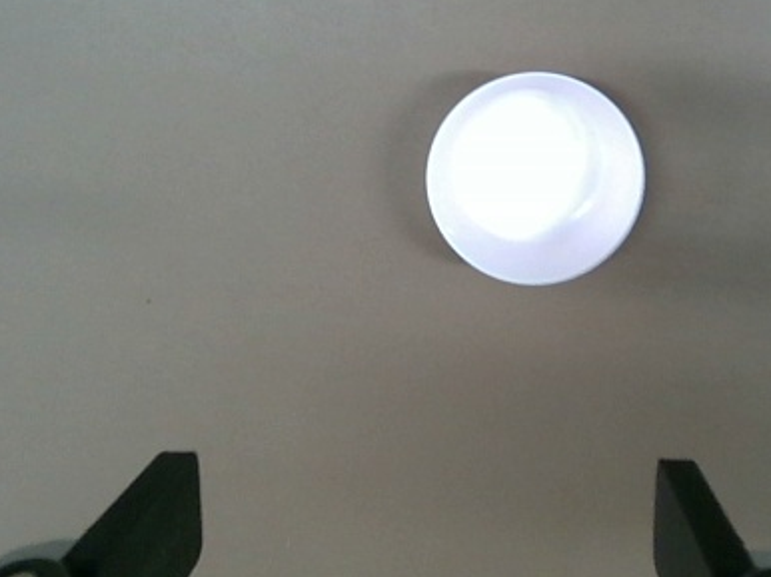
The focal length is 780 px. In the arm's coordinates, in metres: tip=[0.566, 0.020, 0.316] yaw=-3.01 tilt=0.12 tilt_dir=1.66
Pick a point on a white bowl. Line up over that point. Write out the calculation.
White bowl: at (536, 162)
Where the gripper would land: (462, 213)
Offset right in the picture ≈ 0.043 m
Offset up in the picture ≈ 0.028 m
Picture right, in the arm's axes = (cos(yaw), sin(yaw)) = (cos(-3.01), sin(-3.01)) = (-0.991, -0.131)
Picture up, in the arm's axes = (-sin(yaw), cos(yaw)) = (0.131, -0.991)
Move = offset right × picture right + offset up × picture up = 0.043 × (-0.991, -0.131) + 0.028 × (0.131, -0.991) = (-0.039, -0.033) m
New position = tip + move = (0.566, 0.020) + (-0.039, -0.033) = (0.527, -0.013) m
Distance to move = √((-0.039)² + (-0.033)²) = 0.051 m
Already lined up (within 0.02 m)? 0.051 ≥ 0.02, so no
